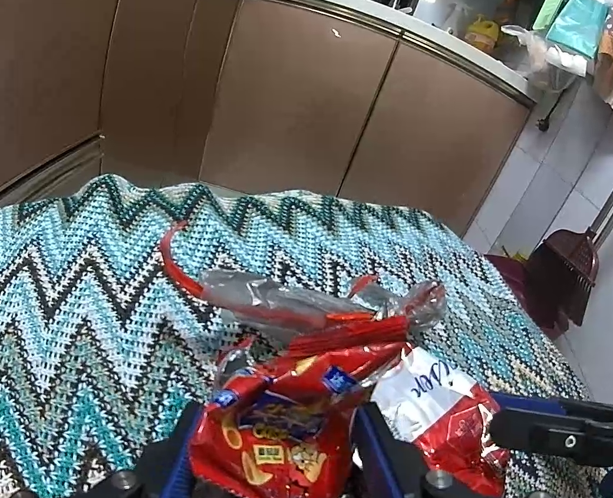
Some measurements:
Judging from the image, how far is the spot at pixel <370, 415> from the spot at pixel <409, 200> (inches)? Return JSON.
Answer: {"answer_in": 43.6}
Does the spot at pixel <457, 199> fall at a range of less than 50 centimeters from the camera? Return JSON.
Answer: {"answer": false}
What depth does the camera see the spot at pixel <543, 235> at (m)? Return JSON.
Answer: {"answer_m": 0.925}
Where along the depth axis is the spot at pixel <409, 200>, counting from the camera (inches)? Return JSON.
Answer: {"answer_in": 45.1}
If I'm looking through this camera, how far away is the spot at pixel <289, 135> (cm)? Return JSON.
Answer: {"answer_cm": 107.4}
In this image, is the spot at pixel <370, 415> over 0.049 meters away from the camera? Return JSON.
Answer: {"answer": true}
